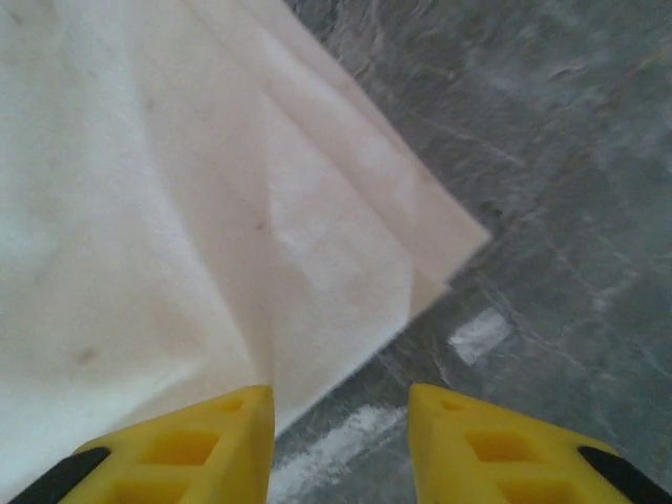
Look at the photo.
(1) If the gripper were to line up with the cloth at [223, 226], would it shift left or right? Tell me briefly.
Solution: Left.
(2) In gripper-forward terms, how far away is the cloth from the tips, in meters? Tell me briefly.
Solution: That'd be 0.024 meters.
(3) wrist view, fingers at the cloth, up or down? Tell me briefly.
Solution: Head up to aim at the cloth.
